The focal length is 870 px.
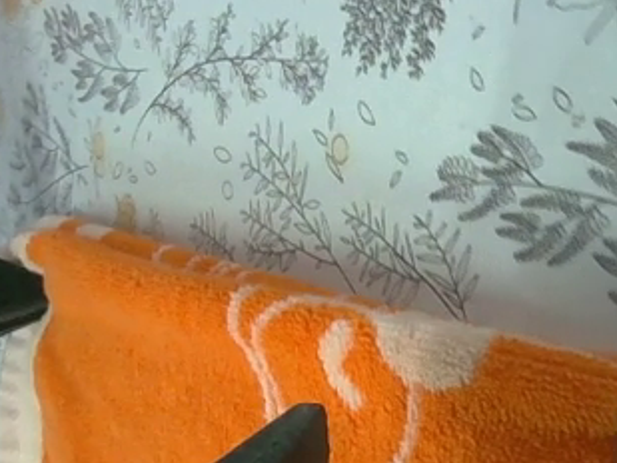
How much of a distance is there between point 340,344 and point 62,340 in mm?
205

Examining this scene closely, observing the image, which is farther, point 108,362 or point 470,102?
point 108,362

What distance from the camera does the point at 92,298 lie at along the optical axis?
1.085 ft

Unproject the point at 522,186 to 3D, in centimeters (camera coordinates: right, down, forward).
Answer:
(4.3, -0.9, 17.3)

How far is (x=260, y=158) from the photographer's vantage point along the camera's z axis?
262 millimetres

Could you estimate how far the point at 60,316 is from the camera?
1.213ft

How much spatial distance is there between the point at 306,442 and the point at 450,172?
8.3 centimetres

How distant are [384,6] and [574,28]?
0.060 m

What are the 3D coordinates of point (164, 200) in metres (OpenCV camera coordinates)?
(-0.048, -0.010, 0.319)

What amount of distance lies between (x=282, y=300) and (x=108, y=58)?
171mm

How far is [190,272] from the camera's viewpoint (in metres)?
0.271

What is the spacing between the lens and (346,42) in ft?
0.735

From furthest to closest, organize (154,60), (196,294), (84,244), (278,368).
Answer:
(84,244), (154,60), (196,294), (278,368)

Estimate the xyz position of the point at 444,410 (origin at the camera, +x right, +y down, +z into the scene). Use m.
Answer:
(0.026, 0.035, 0.164)

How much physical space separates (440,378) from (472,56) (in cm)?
6.9

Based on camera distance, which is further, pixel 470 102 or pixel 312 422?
pixel 470 102

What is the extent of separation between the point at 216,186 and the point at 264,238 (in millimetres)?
33

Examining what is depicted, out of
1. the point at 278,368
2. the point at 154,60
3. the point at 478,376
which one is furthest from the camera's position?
the point at 154,60

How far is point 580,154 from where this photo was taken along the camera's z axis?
0.525 ft

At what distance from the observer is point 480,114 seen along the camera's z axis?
18.4 cm

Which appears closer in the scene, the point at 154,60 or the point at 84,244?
the point at 154,60

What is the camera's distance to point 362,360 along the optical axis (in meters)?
0.185

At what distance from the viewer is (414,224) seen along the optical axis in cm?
20.3
